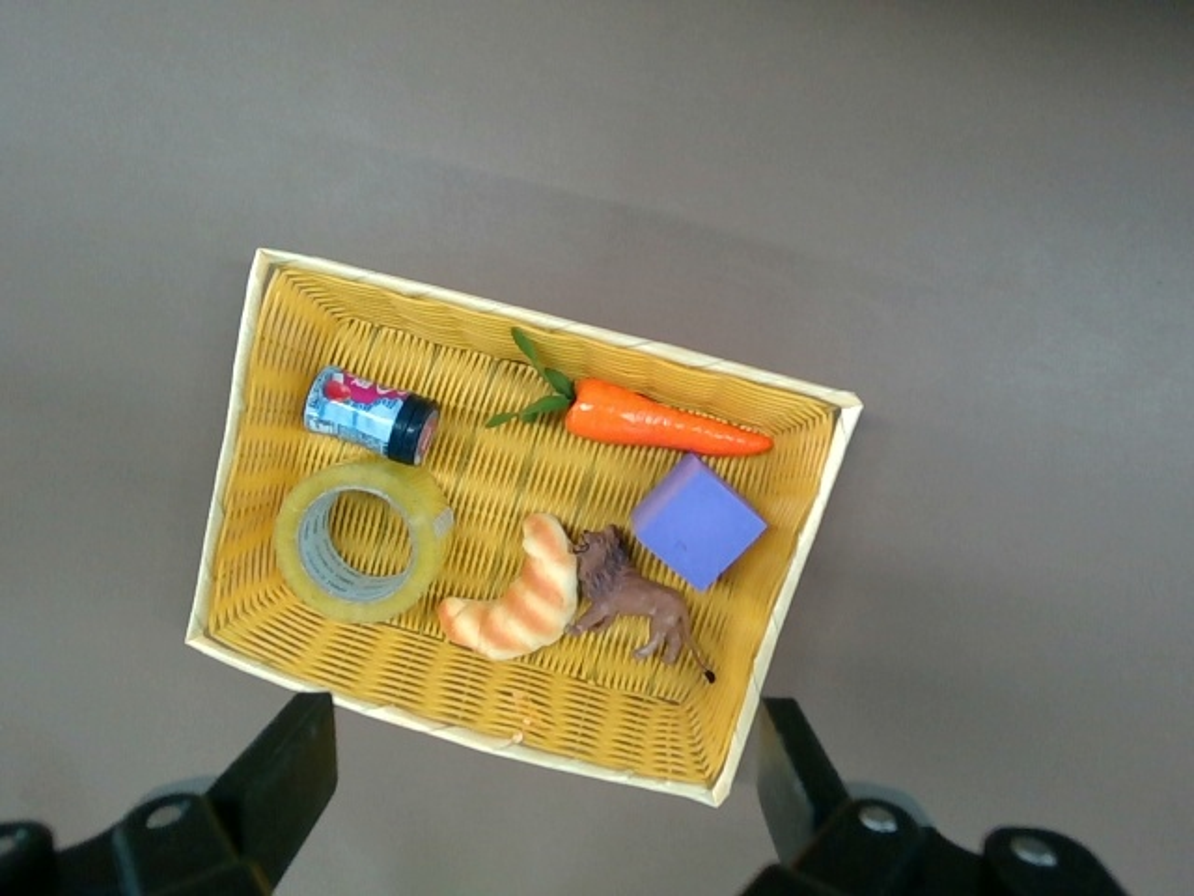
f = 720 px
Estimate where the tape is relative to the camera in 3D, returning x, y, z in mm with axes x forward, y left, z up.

(495, 173, -100)

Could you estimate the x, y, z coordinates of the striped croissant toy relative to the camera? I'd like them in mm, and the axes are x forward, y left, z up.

(504, 65, -122)

